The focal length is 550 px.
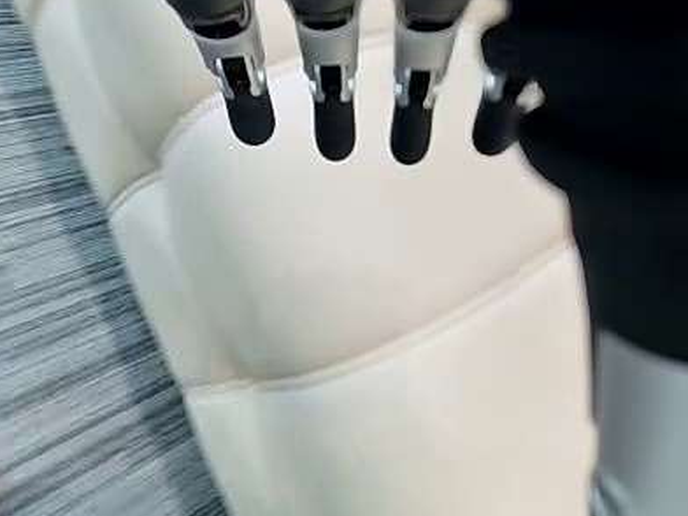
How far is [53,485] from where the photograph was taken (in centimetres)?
55.3

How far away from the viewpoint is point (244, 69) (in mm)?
155

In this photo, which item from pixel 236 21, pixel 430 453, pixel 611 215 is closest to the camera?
pixel 611 215

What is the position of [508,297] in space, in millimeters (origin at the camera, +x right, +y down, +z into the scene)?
(99, 24, 322)

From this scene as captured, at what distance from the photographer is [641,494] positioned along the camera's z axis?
61 mm

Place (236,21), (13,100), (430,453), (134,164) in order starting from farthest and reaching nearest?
(13,100) > (134,164) > (430,453) > (236,21)

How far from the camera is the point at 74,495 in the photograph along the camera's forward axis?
55.9cm

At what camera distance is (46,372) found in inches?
22.40

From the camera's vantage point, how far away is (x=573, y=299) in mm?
344

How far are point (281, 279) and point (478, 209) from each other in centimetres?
12.8

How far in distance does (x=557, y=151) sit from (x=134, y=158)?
458 mm

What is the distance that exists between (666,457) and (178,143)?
1.232 ft

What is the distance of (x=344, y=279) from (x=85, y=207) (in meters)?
0.405

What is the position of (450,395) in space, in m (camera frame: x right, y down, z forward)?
(0.061, 0.079, 0.313)

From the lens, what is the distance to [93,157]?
0.523 meters

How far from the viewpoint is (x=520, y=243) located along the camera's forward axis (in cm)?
33.3

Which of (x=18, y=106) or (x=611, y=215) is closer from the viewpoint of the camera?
(x=611, y=215)

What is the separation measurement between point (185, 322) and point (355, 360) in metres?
0.206

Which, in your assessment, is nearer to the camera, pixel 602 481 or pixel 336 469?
pixel 602 481

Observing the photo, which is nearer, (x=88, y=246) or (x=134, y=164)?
(x=134, y=164)

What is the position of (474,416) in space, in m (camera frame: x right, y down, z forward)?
(0.075, 0.092, 0.313)

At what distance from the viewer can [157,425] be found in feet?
1.978

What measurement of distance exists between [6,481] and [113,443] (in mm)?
86
